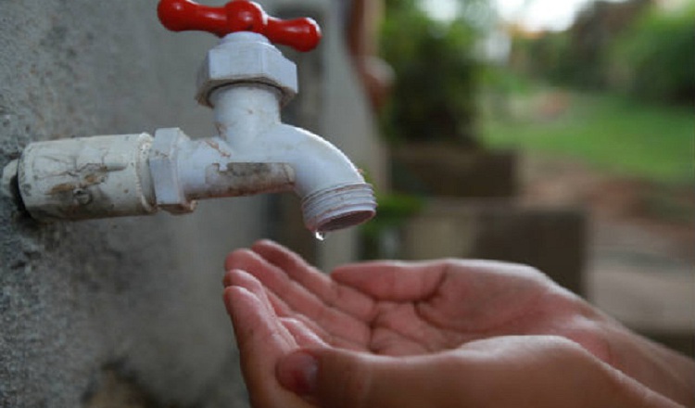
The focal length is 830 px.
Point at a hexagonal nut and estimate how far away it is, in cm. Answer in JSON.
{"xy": [246, 67], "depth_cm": 30.2}
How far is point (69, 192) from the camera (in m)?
0.297
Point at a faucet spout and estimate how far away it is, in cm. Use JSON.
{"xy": [296, 150], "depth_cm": 30.7}
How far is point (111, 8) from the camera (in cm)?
35.4
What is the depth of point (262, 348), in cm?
28.8
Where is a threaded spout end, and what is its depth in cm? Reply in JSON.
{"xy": [338, 207], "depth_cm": 29.6}
